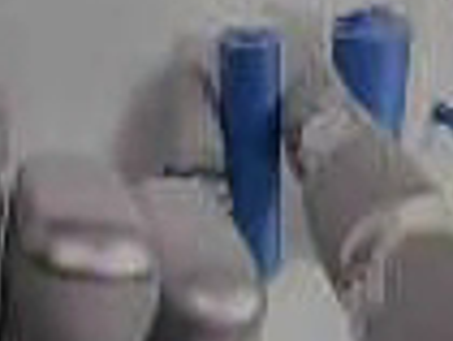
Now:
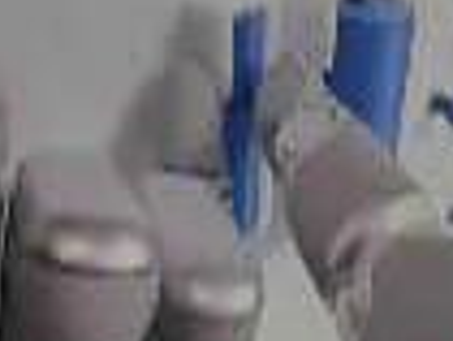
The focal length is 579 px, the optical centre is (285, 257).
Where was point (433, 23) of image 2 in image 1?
[434, 32]
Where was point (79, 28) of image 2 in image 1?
[79, 56]
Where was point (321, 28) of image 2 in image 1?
[320, 43]
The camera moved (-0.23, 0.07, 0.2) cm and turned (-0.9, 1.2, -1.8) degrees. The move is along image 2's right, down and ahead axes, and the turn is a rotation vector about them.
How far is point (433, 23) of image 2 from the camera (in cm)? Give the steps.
In image 1: (434, 32)
Lens distortion: too large to triangulate
Depth by eye ≈ 23.8 cm
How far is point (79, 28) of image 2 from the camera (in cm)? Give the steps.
In image 1: (79, 56)
Lens distortion: too large to triangulate
Depth by eye ≈ 11.2 cm
